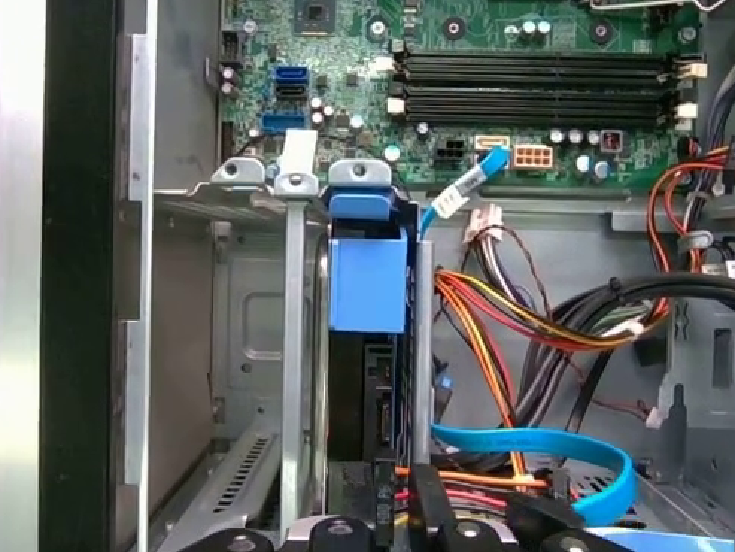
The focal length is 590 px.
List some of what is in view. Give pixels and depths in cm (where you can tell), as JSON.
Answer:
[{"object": "blue ribbon cable", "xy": [541, 440]}, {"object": "green motherboard", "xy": [471, 30], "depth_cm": 30.0}]

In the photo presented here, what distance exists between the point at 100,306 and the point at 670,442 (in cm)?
29.7

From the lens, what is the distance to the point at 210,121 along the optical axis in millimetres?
295

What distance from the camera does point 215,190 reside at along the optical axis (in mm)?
172

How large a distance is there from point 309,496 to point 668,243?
226mm

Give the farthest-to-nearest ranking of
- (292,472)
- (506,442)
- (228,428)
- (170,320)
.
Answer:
(228,428), (170,320), (506,442), (292,472)

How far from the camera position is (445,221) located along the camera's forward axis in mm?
313

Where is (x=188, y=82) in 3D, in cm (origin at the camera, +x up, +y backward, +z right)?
(8.7, -26.0, -8.0)

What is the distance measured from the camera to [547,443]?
20.3cm

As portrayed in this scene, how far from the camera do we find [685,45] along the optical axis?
0.979 ft

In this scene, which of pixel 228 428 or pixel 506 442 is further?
pixel 228 428

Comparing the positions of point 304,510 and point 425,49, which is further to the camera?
point 425,49

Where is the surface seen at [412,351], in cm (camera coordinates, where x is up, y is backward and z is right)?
(-2.2, -17.7, 1.3)

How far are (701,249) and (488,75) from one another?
0.132m

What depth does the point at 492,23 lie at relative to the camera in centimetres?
29.9

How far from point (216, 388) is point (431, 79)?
0.649 feet

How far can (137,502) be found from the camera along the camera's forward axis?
0.158 metres

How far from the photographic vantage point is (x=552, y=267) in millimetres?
315
